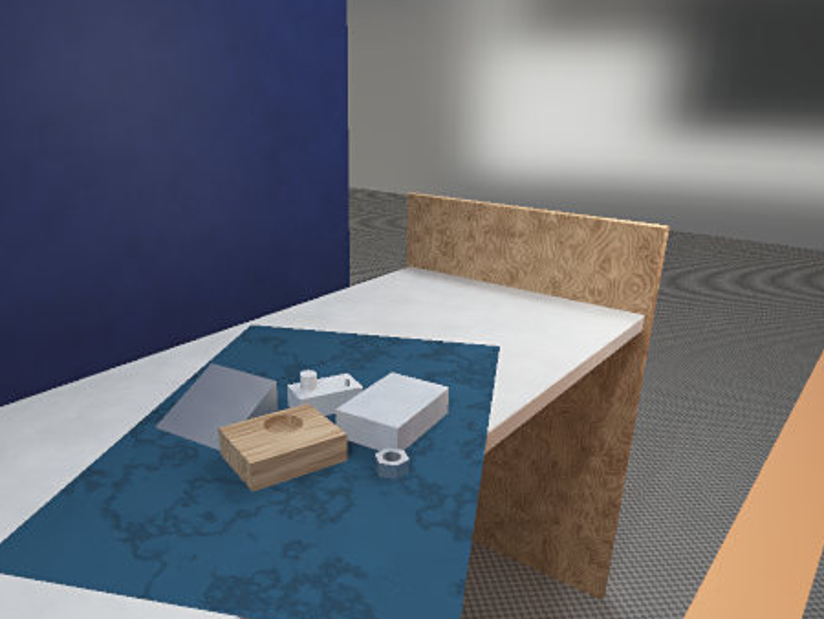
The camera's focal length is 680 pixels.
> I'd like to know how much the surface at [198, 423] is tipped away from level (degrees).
25 deg
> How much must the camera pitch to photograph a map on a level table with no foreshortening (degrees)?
71 deg
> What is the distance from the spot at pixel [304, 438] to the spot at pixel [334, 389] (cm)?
13.2 cm
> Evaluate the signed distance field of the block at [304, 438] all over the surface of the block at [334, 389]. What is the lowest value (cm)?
2.1 cm
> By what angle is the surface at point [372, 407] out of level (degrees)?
0 deg
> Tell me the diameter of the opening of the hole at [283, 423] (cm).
4.3 cm
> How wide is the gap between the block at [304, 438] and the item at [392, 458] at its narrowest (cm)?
3.4 cm
